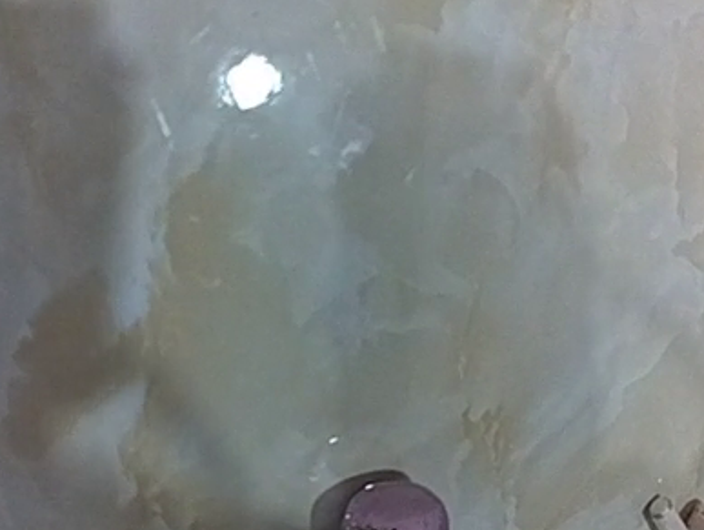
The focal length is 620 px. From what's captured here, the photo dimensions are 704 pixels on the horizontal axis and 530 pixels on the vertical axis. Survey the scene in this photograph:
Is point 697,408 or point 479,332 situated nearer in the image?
point 479,332

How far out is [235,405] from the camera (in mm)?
89

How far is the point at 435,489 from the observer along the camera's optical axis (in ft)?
0.346

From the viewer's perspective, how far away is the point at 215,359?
3.39 inches

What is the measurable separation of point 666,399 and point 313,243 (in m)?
0.090

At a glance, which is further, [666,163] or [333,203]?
[666,163]

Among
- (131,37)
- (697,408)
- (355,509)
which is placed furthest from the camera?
(697,408)

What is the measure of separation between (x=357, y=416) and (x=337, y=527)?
0.022m

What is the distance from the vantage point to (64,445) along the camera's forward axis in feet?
0.265

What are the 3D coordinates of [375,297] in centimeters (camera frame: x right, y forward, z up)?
(0.4, 9.3, -0.5)

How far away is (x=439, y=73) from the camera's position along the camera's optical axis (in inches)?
3.48

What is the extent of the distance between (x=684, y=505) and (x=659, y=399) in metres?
0.042

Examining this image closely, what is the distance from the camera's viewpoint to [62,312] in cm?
7.7

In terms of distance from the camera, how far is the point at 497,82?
0.302 feet

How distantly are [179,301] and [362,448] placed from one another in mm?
39

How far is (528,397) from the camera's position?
4.26 inches

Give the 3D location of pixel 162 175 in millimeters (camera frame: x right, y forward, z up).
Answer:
(-25, 78, 12)

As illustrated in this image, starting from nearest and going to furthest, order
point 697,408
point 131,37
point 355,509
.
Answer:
point 131,37, point 355,509, point 697,408

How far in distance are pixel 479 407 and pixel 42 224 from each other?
76mm

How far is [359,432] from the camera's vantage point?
9.7 cm

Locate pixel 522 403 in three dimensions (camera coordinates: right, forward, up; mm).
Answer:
(31, 108, -25)

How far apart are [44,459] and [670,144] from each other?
0.399 ft
